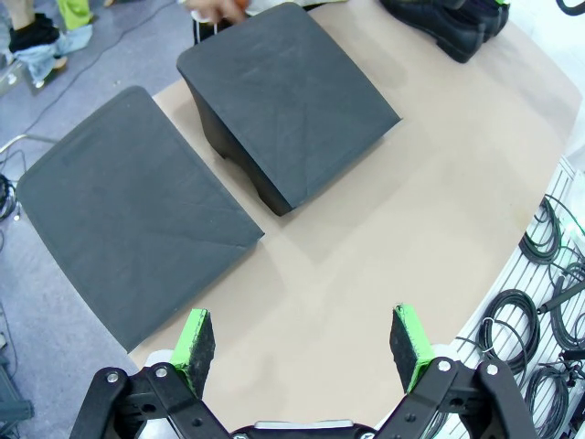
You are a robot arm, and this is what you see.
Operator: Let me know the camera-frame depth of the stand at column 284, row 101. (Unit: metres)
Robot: Approx. 0.408 m
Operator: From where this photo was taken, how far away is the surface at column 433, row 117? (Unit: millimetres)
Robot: Approx. 530 mm
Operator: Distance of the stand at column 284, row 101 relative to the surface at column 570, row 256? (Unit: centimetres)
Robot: Approx. 81.1 cm
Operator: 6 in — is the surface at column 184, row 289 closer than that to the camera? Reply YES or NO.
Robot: NO
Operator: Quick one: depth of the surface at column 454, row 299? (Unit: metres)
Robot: Approx. 0.436 m
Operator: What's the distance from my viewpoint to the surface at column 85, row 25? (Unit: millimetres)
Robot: Approx. 1653 mm
